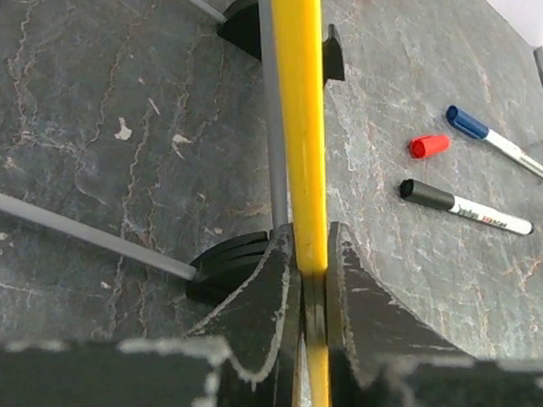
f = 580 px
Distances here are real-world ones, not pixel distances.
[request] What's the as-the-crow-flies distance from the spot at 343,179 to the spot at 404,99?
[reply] Around 12.8 cm.
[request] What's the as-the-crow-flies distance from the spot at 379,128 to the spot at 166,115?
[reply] Around 15.6 cm.
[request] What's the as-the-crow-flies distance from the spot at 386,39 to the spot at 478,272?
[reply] Around 19.6 cm.
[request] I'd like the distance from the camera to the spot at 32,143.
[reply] I'd estimate 19.7 cm.
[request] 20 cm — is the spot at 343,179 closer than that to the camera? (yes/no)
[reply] no
